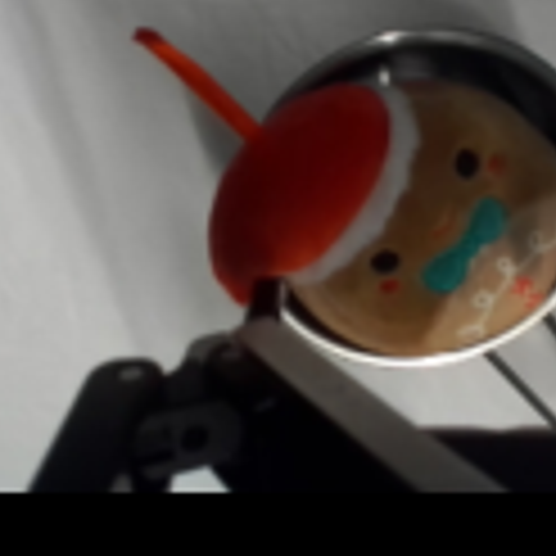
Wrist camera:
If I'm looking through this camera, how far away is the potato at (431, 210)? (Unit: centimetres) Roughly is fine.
approx. 16 cm
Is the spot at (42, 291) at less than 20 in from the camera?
yes
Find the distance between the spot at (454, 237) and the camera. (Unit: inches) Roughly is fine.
approx. 6 in
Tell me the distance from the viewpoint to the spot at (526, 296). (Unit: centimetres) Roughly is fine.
approx. 18 cm
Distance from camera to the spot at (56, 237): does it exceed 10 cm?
yes
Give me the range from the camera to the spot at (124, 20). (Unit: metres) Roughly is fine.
approx. 0.21 m
